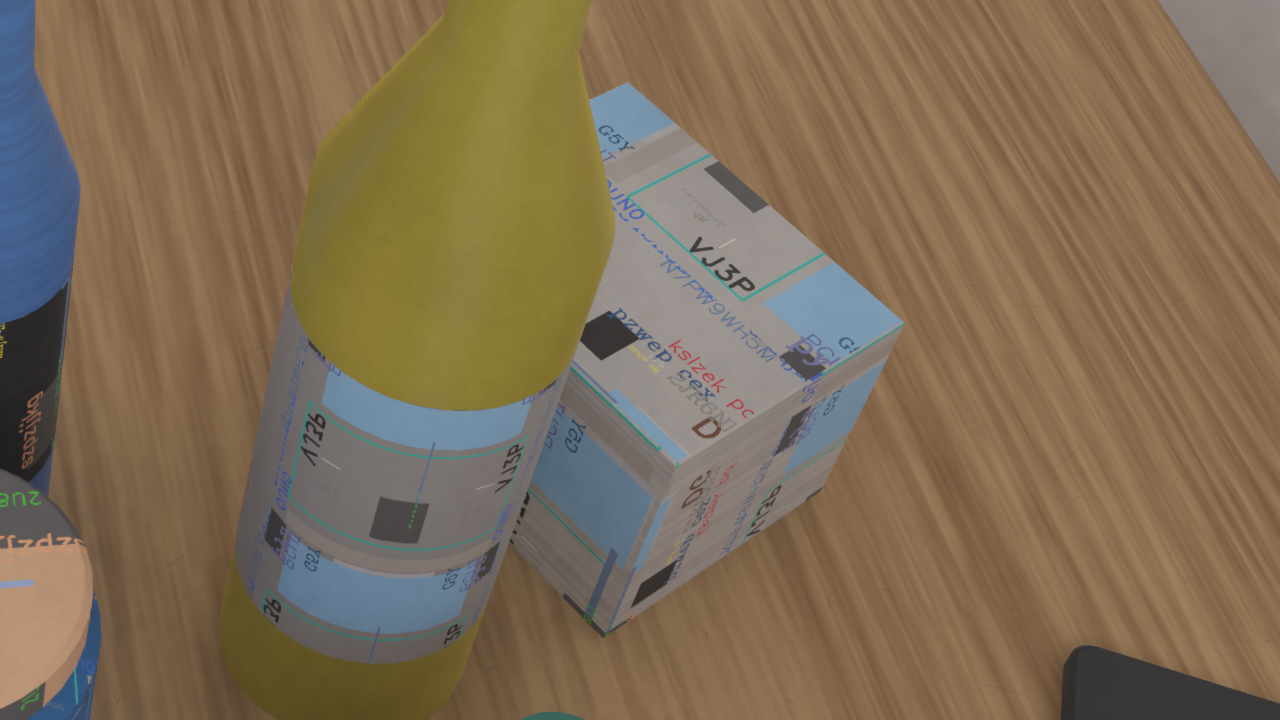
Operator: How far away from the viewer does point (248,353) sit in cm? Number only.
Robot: 73.8
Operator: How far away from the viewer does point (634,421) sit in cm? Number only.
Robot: 64.1
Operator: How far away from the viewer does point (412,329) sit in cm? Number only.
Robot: 52.1
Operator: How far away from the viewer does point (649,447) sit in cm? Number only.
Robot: 63.9
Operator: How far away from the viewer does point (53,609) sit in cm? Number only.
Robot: 51.2
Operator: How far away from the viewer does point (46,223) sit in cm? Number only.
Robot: 55.8
